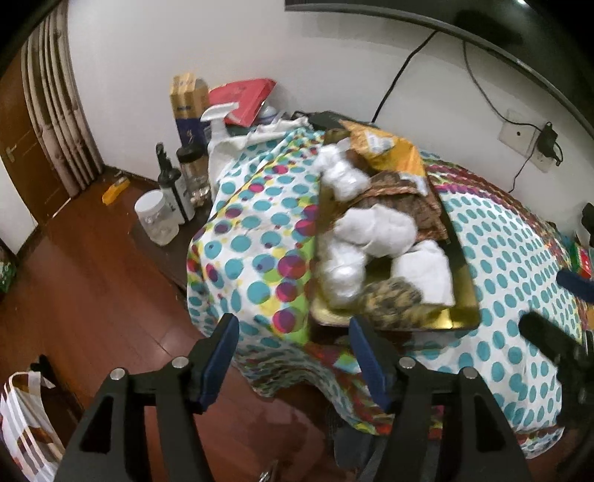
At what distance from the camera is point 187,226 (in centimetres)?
48.8

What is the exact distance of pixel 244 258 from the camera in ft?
0.812

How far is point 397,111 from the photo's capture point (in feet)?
1.366

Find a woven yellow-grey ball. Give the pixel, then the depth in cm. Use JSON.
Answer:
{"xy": [394, 300], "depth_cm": 15.2}

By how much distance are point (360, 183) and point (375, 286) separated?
12.1 cm

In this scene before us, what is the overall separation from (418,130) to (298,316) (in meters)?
0.509

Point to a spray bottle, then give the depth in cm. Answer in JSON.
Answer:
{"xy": [219, 122], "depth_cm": 41.4}

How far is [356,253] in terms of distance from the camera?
20.4 cm

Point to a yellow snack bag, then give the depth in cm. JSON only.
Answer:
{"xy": [386, 148], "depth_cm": 25.4}

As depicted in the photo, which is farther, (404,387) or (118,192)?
(118,192)

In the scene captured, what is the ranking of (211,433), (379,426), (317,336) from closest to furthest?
(317,336), (379,426), (211,433)

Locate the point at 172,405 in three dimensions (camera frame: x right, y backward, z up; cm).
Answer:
(-3.6, -5.1, -4.5)

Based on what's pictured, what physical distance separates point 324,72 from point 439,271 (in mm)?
530

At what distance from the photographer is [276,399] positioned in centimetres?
65.3

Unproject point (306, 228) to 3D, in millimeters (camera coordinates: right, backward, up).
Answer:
(16, -274, 33)

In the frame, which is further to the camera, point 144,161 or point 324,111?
point 144,161

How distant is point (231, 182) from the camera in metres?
0.358

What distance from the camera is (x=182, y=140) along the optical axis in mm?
482

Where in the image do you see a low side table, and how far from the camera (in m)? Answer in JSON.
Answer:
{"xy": [176, 258], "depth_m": 0.436}

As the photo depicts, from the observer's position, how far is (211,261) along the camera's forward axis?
0.253 m

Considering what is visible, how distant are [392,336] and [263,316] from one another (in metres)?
0.119

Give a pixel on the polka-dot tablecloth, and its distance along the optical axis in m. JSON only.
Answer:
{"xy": [260, 237], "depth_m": 0.265}

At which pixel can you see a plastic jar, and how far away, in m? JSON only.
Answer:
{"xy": [156, 219], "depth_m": 0.409}
